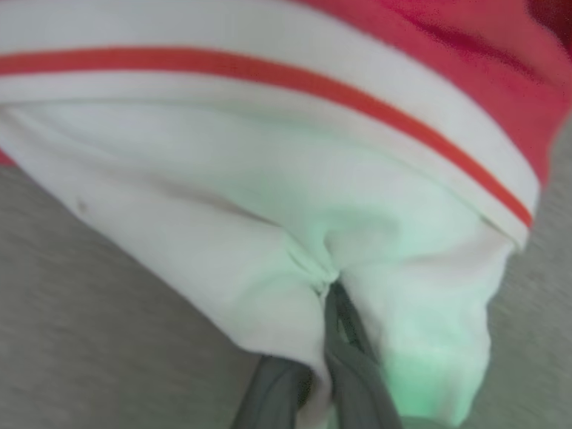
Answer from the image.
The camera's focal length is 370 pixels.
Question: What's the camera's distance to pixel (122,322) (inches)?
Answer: That's 3.5 inches.

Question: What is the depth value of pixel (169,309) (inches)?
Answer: Roughly 3.6 inches from the viewpoint.

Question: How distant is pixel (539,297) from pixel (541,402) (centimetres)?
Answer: It comes to 3.3 centimetres.

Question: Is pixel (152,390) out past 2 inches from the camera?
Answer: Yes

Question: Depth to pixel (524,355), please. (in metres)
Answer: Pixel (524,355) sits about 0.108 metres away.

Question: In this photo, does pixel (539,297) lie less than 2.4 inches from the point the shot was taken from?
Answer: No

